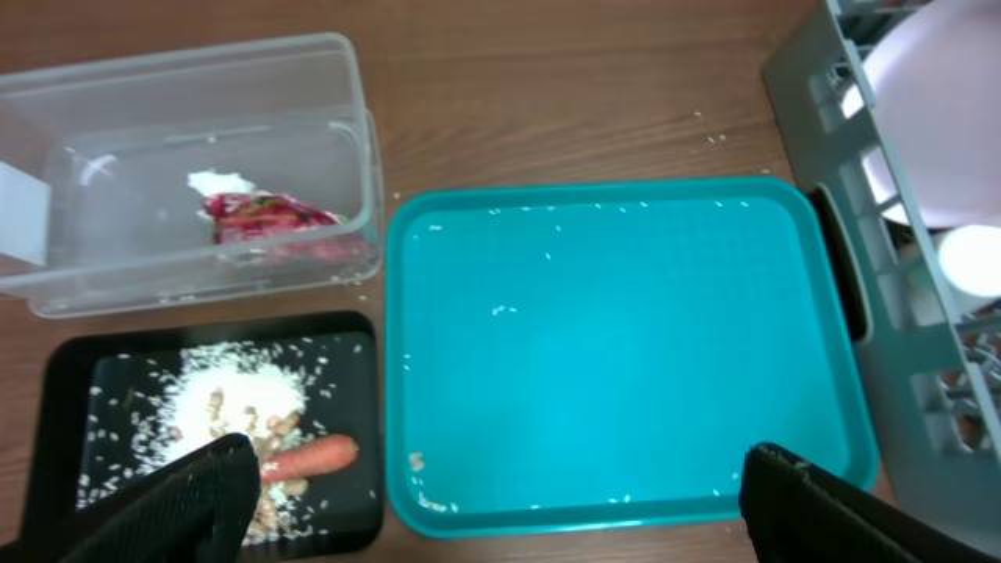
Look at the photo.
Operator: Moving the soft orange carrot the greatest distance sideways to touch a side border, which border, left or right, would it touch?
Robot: right
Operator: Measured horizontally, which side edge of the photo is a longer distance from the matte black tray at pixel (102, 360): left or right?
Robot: right
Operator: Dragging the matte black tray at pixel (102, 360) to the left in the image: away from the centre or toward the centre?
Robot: away from the centre
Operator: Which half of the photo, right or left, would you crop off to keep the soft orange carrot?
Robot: right
